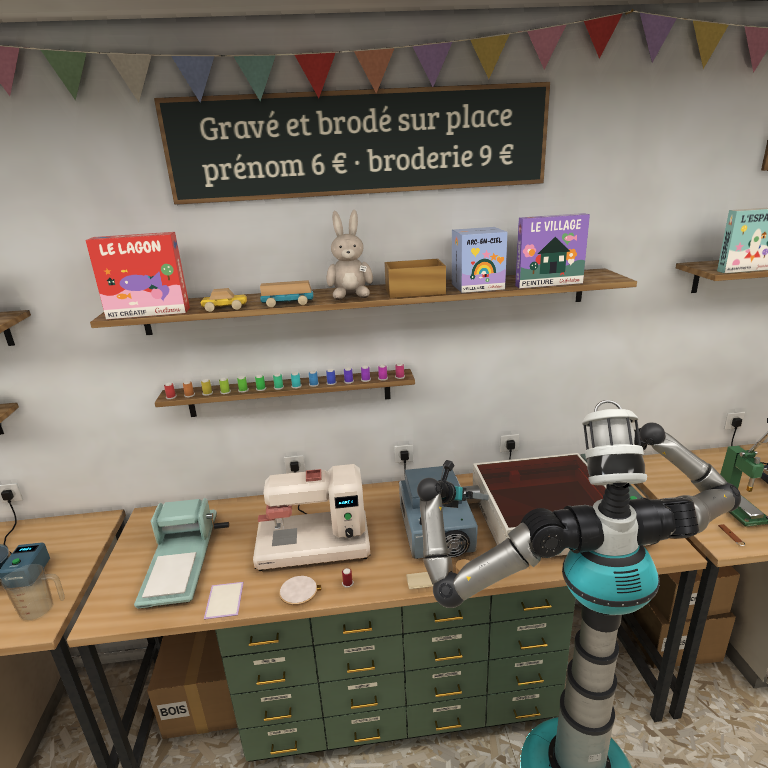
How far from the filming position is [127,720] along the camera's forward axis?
87.81 inches

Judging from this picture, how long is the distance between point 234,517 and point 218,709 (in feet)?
2.676

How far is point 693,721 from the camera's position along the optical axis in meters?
2.268

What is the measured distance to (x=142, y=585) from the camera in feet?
6.169

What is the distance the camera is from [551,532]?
53.00 inches

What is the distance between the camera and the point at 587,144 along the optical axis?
197.7cm

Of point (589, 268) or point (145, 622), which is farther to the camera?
point (589, 268)

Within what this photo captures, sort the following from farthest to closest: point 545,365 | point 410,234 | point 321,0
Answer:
1. point 545,365
2. point 410,234
3. point 321,0

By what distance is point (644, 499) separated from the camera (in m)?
1.419

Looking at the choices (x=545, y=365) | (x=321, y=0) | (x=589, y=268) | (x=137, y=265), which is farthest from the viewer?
(x=545, y=365)

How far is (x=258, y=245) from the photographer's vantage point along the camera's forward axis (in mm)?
1984

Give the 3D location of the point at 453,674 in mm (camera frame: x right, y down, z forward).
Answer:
(265, 1107, 2063)

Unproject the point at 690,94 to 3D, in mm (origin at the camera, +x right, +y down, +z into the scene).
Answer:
(1104, -1043, 1950)

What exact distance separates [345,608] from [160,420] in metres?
1.068

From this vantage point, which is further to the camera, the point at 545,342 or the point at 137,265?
the point at 545,342

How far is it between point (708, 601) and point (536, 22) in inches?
84.57

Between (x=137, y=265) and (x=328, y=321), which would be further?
(x=328, y=321)

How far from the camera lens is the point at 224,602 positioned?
5.980ft

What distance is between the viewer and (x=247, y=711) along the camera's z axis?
2.015 metres

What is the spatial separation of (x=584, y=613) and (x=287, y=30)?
1.984 meters

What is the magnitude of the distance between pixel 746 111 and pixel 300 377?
1.951 metres

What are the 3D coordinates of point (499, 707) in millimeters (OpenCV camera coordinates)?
(463, 1296, 2168)

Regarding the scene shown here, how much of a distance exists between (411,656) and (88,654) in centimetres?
110.3
